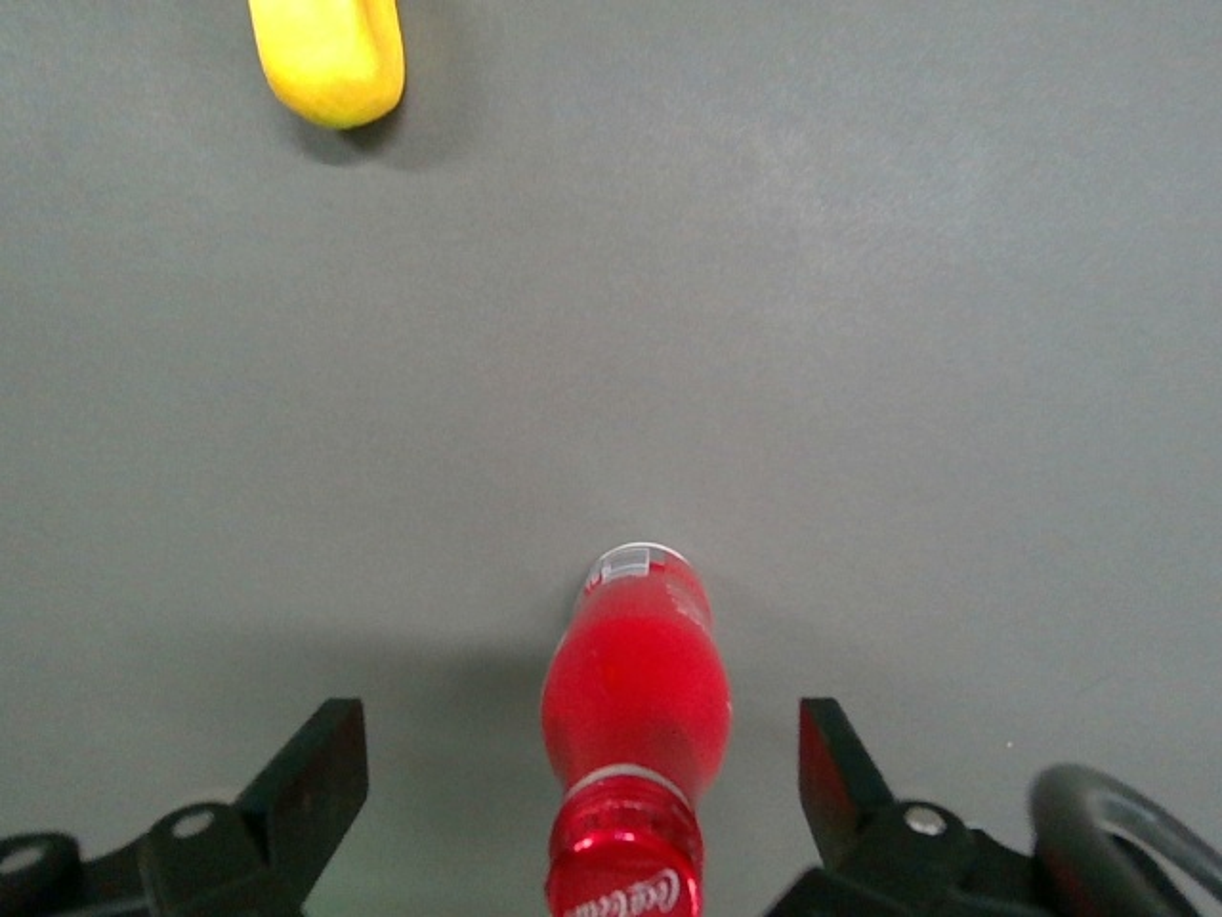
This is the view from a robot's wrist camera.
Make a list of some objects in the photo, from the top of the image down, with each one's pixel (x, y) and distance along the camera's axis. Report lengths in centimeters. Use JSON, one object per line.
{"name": "yellow plastic object", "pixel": [335, 63], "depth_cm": 25.6}
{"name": "red coca-cola bottle", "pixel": [636, 711], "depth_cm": 16.1}

